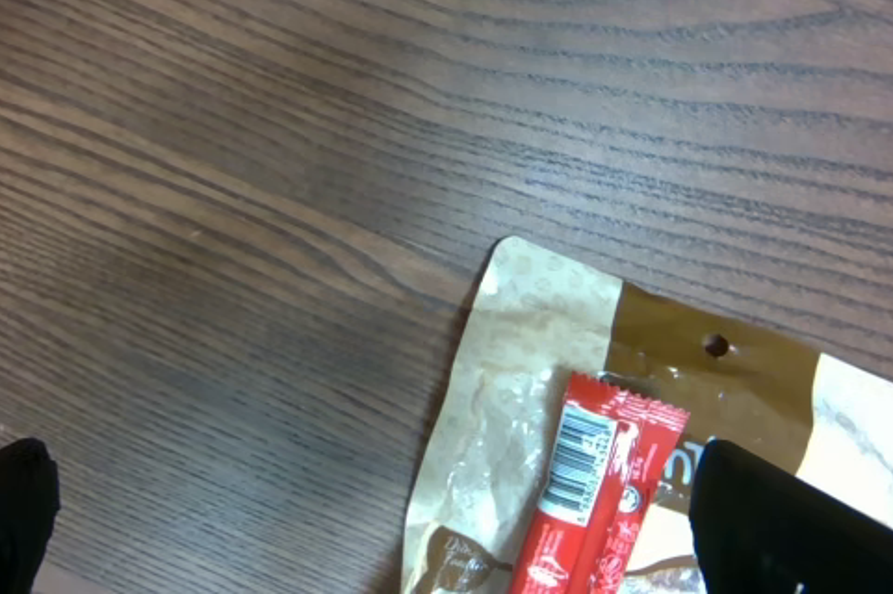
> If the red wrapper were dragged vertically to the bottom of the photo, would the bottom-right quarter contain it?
yes
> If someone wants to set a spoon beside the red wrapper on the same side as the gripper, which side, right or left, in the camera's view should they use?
left
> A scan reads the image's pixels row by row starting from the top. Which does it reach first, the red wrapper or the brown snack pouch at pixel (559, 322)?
the brown snack pouch
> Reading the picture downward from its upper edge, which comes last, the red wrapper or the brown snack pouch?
the red wrapper
